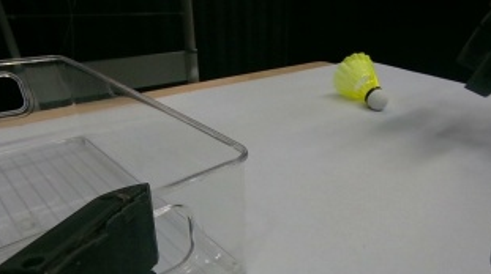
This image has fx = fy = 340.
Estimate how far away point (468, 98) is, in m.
0.52
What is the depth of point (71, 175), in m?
0.27
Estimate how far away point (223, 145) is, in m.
0.17
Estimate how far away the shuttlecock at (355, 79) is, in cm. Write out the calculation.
Real size ≈ 7.6 cm
Edge pixels: (346, 56), (366, 106)
Apparent size = √((366 - 346)² + (106 - 56)²) = 54 px
Distance = focal length × real size / apparent size = 340 × 7.6 / 54 = 47.9 cm
